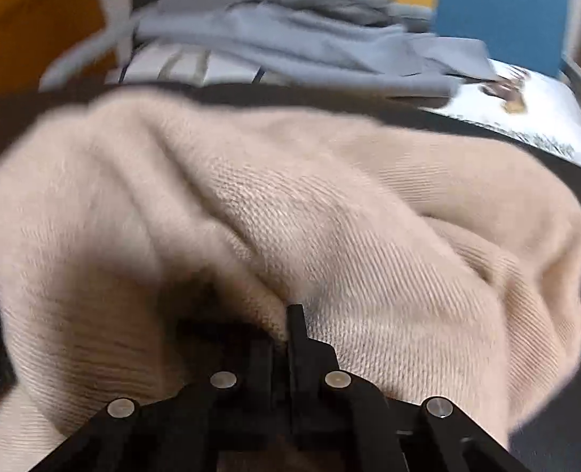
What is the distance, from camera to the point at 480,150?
144 millimetres

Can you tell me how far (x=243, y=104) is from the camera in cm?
30.6

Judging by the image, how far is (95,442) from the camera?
5.0 cm

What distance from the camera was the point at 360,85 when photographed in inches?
19.65

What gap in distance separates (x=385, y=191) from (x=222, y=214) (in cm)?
6.2

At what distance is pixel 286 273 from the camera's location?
0.106 m

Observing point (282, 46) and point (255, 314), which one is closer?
point (255, 314)

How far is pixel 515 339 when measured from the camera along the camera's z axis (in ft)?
0.371

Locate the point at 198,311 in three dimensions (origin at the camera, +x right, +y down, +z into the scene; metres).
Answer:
(-0.033, 0.027, 0.113)

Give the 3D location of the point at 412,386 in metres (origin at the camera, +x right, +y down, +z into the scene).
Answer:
(0.036, 0.044, 0.085)

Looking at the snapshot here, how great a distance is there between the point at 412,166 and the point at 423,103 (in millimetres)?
444

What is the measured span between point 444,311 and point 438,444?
0.050m

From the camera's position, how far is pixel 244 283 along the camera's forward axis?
105 millimetres

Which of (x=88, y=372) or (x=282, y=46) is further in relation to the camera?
(x=282, y=46)

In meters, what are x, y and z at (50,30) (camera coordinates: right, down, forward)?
(-0.921, -0.795, 0.826)

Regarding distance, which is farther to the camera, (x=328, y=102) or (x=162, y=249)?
(x=328, y=102)

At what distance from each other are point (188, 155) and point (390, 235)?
0.255ft

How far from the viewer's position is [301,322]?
0.099 m

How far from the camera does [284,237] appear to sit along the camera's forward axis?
4.15 inches

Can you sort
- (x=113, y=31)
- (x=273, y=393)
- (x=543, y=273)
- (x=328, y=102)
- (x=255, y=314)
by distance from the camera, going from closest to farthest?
(x=273, y=393) → (x=255, y=314) → (x=543, y=273) → (x=328, y=102) → (x=113, y=31)

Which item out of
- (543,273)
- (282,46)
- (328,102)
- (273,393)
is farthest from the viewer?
(282,46)

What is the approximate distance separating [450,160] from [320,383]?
0.119 m

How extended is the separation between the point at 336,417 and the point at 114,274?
0.269 ft
